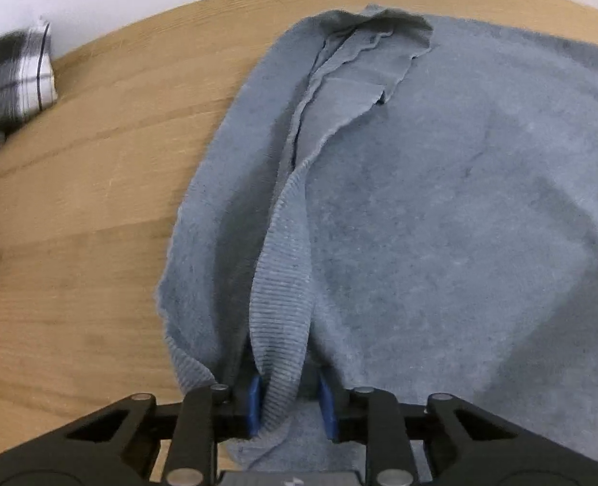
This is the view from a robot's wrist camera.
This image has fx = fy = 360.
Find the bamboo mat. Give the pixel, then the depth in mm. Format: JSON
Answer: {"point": null, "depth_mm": null}
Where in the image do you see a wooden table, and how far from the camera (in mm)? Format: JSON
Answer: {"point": [70, 214], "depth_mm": 268}
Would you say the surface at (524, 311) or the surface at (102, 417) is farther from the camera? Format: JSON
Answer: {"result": "surface at (524, 311)"}
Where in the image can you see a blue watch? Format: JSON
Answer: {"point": null}
